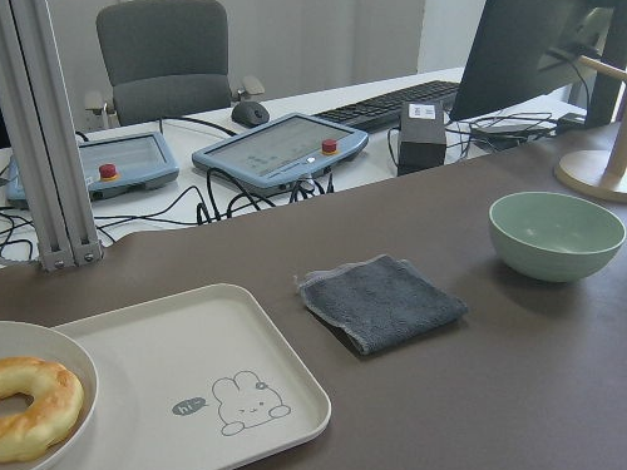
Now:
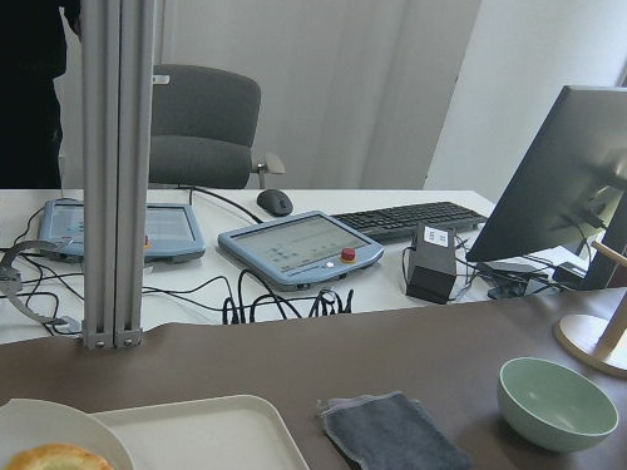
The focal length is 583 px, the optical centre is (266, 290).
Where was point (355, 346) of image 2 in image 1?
[335, 223]
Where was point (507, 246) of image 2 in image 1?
[492, 95]
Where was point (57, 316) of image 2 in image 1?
[31, 259]
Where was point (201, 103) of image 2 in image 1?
[164, 36]
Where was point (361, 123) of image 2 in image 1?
[340, 27]
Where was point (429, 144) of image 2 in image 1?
[413, 32]
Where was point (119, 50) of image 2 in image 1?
out of view
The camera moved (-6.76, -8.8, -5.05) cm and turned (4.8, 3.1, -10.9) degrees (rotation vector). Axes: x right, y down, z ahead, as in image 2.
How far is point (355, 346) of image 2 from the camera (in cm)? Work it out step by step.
Same point in image 1: (335, 223)
Lens distortion: small
Without the rotation = (335, 223) rotated by (-4.8, -3.1, 10.9) degrees = (310, 283)
Shift in y = 283 - 346 = -63 px
Pixels from centre = 283 - 290 = -7 px
Depth = (focal length * move down - pixels from centre * move ahead) / shift = (583 * (-8.8) - (-7) * (-5.05)) / (-63) = (-5130.4 - 35.35) / (-63) = -5165.75 / (-63) = 82.0 cm
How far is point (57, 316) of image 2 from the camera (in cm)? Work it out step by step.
Same point in image 1: (31, 259)
Lens distortion: small
Without the rotation = (31, 259) rotated by (-4.8, -3.1, 10.9) degrees = (0, 260)
Shift in x = 0 - 57 = -57 px
Pixels from centre = 0 - 266 = -266 px
Depth = (focal length * move right - pixels from centre * move ahead) / shift = (583 * (-6.76) - (-266) * (-5.05)) / (-57) = (-3941.08 - 1343.3) / (-57) = -5284.38 / (-57) = 92.7 cm
